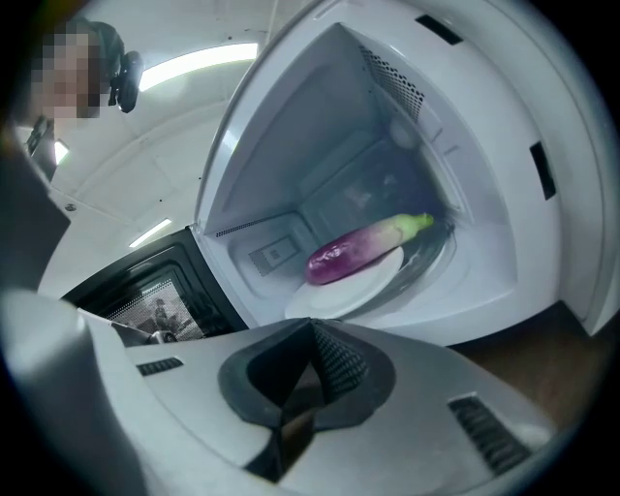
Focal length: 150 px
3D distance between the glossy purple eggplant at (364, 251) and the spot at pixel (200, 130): 3.063 meters
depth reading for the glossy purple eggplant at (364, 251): 0.146 meters
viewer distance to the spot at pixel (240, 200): 0.181 meters
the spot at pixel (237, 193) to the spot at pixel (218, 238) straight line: 0.093 meters
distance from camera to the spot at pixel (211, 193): 0.139 meters
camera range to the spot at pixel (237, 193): 0.162 meters
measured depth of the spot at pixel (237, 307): 0.198 meters
